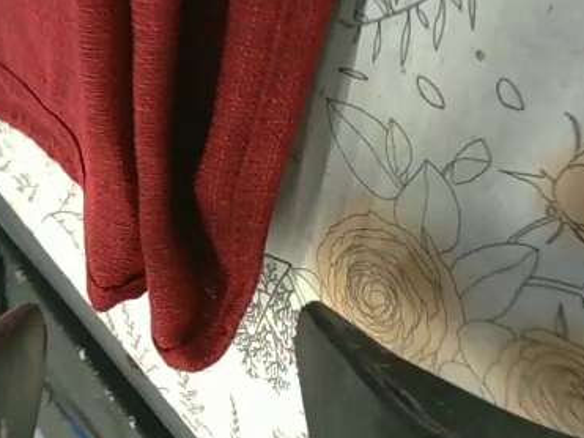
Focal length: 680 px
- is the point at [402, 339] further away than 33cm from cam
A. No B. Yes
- A
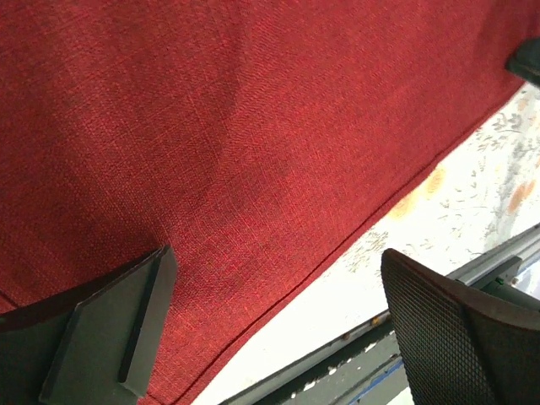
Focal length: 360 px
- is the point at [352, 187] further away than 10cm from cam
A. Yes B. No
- A
